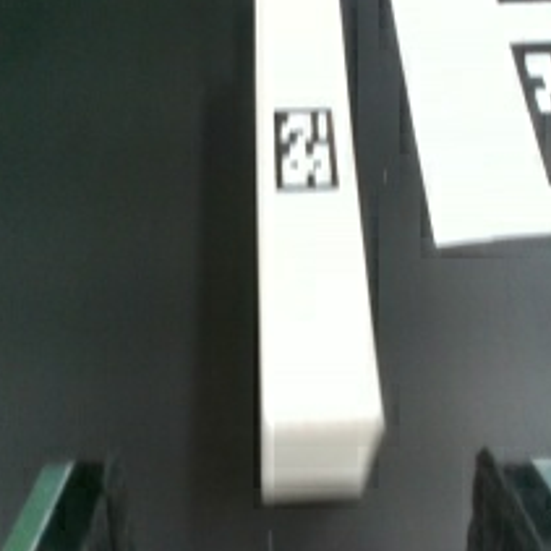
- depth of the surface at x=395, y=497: 0.126 m.
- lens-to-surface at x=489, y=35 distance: 0.192 m.
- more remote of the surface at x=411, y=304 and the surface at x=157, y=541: The surface at x=411, y=304.
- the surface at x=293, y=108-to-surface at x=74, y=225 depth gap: 0.026 m.
